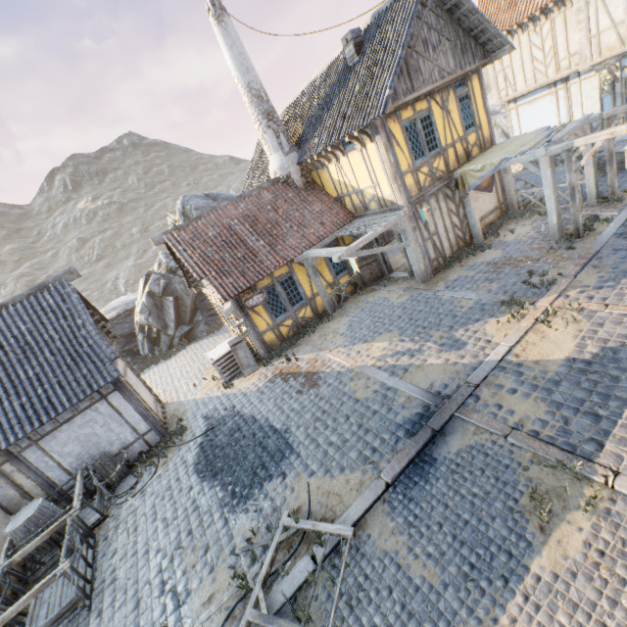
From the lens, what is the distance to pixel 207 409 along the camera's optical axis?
36.8 ft

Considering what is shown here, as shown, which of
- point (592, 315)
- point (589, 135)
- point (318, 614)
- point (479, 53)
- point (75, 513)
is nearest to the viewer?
point (318, 614)

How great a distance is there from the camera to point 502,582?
4074 millimetres

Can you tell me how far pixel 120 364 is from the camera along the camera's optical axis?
11.1m

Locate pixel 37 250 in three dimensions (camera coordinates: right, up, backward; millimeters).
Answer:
(-61468, 14084, -69875)

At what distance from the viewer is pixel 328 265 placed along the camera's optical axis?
522 inches

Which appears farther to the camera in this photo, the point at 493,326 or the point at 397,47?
the point at 397,47

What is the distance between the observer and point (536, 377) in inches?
251

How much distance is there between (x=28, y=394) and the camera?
8.44m

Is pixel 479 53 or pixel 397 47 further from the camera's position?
pixel 479 53

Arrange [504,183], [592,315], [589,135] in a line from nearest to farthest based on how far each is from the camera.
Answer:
1. [592,315]
2. [589,135]
3. [504,183]

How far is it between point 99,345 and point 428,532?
31.0 feet

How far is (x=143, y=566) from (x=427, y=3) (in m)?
17.2

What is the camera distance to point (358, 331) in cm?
1114

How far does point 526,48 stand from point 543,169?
1084cm

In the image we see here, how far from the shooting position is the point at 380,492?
225 inches

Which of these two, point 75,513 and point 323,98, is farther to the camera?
point 323,98

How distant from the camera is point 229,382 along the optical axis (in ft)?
39.9

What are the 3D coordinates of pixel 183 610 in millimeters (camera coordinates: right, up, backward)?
(-2292, -5250, -5535)

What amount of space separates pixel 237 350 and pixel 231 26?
12.4 metres

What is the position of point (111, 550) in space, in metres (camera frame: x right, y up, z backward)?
(-4.84, -5.66, -7.50)

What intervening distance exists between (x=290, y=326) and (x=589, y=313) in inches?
361

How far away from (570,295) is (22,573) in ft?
49.8
